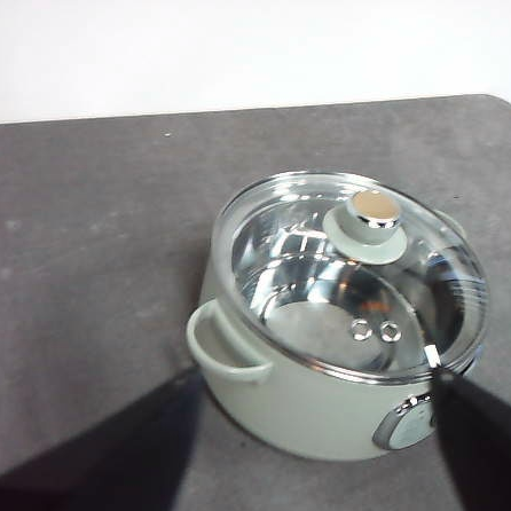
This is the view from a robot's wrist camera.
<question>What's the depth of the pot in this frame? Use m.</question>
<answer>0.378 m</answer>
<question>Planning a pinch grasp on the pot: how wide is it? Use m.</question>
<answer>0.223 m</answer>
